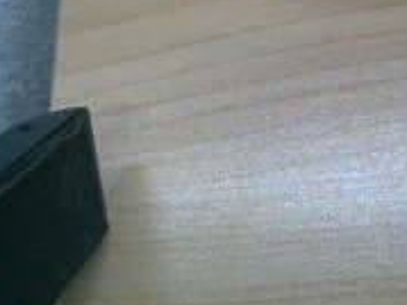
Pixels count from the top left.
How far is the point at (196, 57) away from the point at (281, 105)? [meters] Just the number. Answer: 0.023
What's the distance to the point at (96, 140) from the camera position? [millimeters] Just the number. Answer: 112
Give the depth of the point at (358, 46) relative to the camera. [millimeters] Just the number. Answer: 108
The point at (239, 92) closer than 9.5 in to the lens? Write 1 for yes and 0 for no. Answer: 1
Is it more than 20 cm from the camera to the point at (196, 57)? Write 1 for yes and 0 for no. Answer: 0
